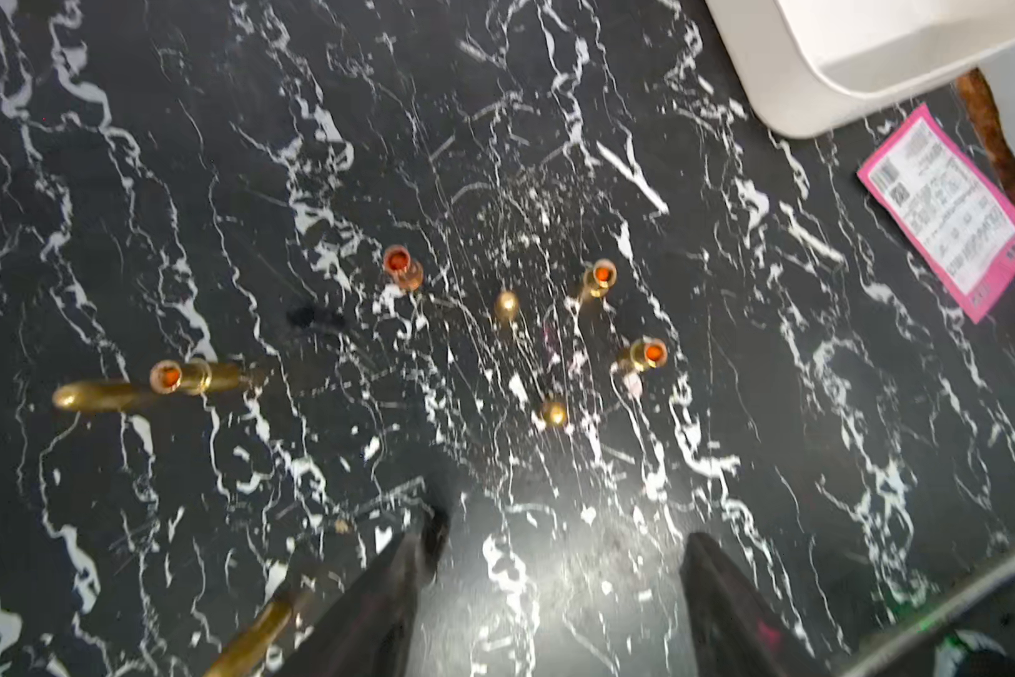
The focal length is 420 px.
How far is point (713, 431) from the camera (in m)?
0.340
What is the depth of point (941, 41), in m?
0.397
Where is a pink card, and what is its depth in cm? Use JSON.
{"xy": [964, 225], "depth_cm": 39.5}
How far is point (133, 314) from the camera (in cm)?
29.2
